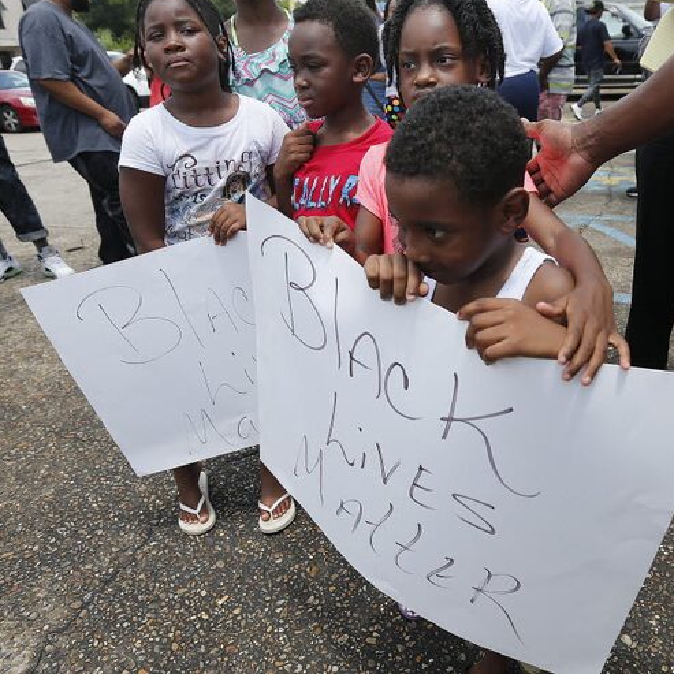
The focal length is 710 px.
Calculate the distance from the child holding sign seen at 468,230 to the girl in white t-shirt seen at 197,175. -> Roughly 0.84 m.
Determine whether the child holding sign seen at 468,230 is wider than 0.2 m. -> Yes.
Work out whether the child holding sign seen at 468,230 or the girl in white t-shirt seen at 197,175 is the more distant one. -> The girl in white t-shirt.
